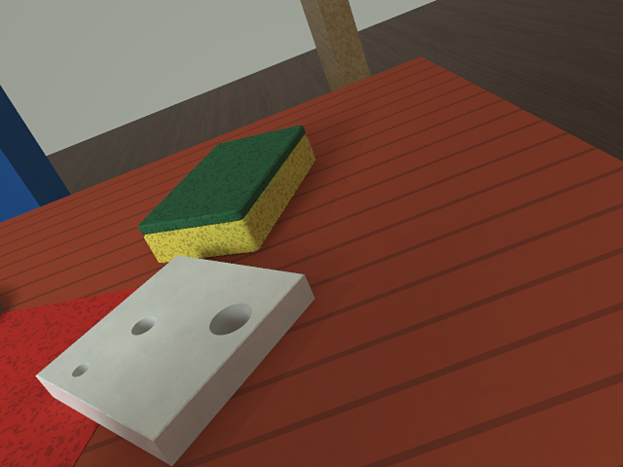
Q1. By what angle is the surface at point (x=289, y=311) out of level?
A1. about 90 deg

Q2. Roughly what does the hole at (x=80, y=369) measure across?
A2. about 0.3 inches

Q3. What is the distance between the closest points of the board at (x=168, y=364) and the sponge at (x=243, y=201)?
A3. about 0.5 inches

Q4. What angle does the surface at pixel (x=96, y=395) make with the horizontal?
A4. about 0 deg

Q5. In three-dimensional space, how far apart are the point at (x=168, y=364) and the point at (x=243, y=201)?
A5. about 3.8 inches

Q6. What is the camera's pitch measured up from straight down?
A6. about 62 deg

